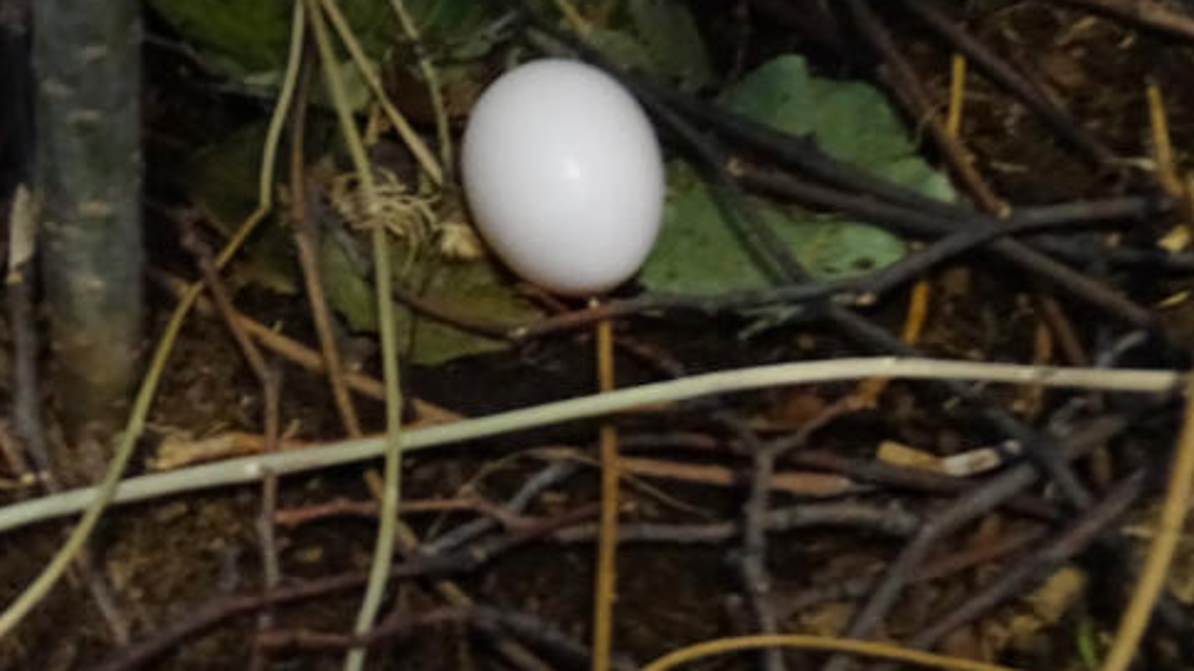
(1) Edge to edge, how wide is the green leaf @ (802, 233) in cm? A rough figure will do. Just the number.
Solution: 5
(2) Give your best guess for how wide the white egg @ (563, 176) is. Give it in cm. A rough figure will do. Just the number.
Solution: 3
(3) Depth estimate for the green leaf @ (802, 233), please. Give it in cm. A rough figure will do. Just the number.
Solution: 41
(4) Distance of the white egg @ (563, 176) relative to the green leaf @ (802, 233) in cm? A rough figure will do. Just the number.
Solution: 5
